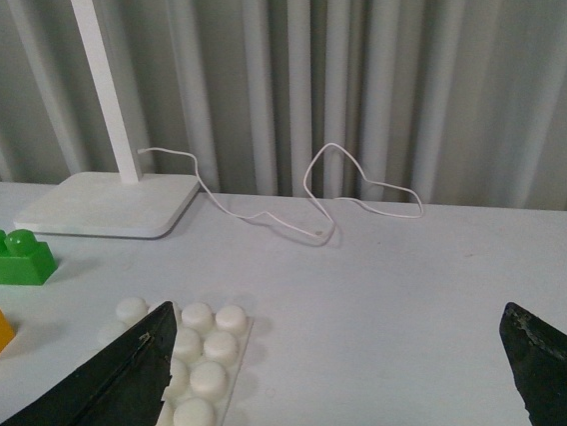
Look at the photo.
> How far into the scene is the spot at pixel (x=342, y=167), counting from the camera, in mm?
Roughly 580 millimetres
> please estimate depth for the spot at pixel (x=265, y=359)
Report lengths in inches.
Roughly 13.3 inches
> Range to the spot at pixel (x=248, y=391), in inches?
Roughly 12.2 inches
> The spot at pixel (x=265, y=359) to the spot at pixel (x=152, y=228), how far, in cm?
Roughly 24.6 centimetres
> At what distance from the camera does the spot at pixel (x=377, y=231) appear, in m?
Roughly 0.506 metres
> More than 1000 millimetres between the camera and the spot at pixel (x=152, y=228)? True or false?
False
